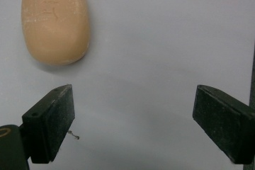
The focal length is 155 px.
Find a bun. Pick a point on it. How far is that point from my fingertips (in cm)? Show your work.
Where the fingertips would meet: pixel (133, 94), depth ≈ 11.2 cm
Bun: pixel (56, 30), depth ≈ 12.2 cm
Forward = object depth - fingertip depth = 12.2 - 11.2 = 1.0 cm
Right of the fingertips ≈ -6.1 cm
Down from the fingertips ≈ -5.0 cm
Total distance = √(forward² + right² + down²) = √(1.0² + (-6.1)² + (-5.0)²) = 8.0 cm
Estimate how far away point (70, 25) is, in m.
0.125
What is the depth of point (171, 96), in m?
0.139
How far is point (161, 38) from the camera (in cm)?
15.2
